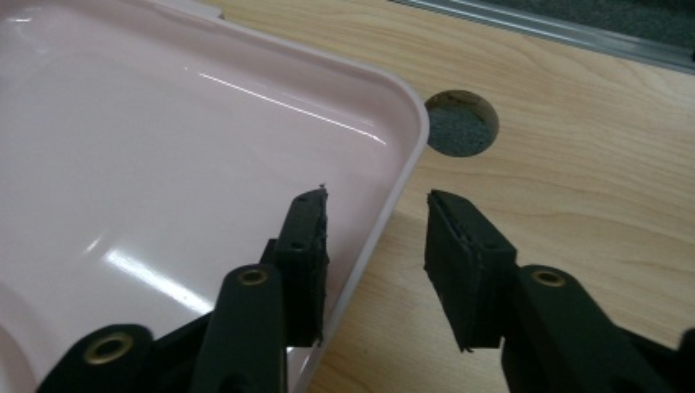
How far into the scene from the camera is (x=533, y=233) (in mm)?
193

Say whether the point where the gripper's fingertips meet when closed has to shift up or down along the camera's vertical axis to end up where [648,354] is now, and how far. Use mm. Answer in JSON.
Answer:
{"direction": "down", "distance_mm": 21}

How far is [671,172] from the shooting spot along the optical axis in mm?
199

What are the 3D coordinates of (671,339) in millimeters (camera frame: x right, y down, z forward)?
(155, 69, 169)

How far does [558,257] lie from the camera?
0.188 metres

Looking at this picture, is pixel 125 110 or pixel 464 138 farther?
pixel 464 138

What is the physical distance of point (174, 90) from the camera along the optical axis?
0.175m

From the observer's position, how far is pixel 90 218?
0.169 metres

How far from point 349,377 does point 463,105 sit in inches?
6.84

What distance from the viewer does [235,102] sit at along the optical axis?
0.172 meters

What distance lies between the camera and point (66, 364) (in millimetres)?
52

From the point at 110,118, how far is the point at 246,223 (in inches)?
3.47

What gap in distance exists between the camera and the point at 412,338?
180 millimetres

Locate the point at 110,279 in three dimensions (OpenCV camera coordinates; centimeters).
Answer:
(-10.8, 3.8, 16.3)

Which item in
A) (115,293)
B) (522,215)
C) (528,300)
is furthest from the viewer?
(522,215)

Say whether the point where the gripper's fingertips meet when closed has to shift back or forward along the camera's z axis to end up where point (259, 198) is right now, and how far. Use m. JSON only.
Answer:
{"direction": "forward", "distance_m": 0.053}

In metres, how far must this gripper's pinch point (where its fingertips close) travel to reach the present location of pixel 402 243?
0.091

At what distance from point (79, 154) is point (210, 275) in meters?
0.090

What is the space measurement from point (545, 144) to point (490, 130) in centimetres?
3.2

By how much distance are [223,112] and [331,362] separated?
0.444 ft

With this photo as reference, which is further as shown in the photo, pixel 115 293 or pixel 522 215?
pixel 522 215

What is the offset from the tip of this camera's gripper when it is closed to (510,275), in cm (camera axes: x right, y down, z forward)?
(2.5, 1.0, -4.0)

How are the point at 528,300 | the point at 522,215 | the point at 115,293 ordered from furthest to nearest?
the point at 522,215
the point at 115,293
the point at 528,300

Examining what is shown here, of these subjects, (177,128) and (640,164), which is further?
(640,164)

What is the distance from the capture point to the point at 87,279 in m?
0.162

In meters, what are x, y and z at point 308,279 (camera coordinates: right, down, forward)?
(-0.008, 0.017, 0.072)

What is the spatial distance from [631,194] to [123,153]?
269mm
